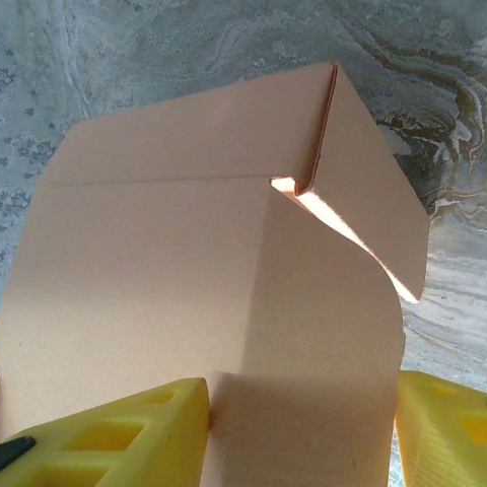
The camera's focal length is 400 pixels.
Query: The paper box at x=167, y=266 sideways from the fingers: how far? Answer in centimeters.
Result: left: 3.8
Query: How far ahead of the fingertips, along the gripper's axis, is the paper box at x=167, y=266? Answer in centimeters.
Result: 3.0
